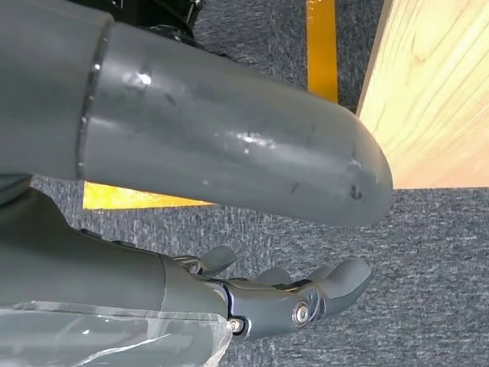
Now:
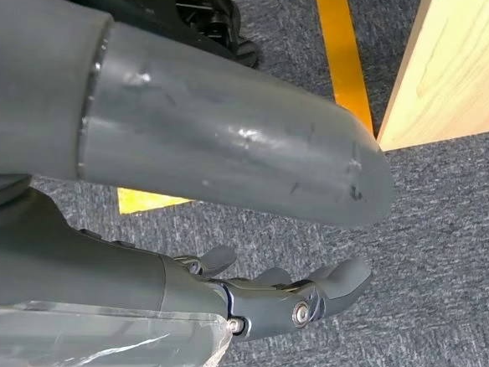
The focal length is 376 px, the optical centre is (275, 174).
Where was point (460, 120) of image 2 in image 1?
[415, 176]
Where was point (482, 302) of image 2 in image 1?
[413, 349]
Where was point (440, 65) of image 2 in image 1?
[387, 134]
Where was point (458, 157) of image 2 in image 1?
[413, 207]
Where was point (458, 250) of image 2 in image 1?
[398, 296]
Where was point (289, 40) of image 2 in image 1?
[274, 67]
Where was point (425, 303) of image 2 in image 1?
[359, 342]
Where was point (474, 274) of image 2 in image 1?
[409, 321]
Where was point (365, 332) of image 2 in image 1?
[298, 361]
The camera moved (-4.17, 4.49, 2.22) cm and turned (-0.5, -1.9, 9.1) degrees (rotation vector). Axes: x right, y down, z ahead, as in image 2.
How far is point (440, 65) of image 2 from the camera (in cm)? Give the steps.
Same point in image 1: (387, 134)
Lens distortion: small
Without the rotation = (387, 134) rotated by (0.5, 1.9, -9.1) degrees = (393, 112)
Parallax in x = 393 - 440 = -47 px
Pixels from centre = 393 - 275 = 118 px
Depth = (focal length * move right - pixels from centre * move ahead) / parallax = (376 * (-4.17) - 118 * 2.22) / (-47) = (-1567.92 - 261.96) / (-47) = -1829.88 / (-47) = 38.9 cm
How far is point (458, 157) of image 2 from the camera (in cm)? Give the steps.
Same point in image 1: (413, 207)
Lens distortion: small
Without the rotation = (413, 207) rotated by (0.5, 1.9, -9.1) degrees = (430, 181)
Parallax in x = 430 - 458 = -28 px
Pixels from centre = 430 - 275 = 155 px
Depth = (focal length * move right - pixels from centre * move ahead) / parallax = (376 * (-4.17) - 155 * 2.22) / (-28) = (-1567.92 - 344.1) / (-28) = -1912.02 / (-28) = 68.3 cm
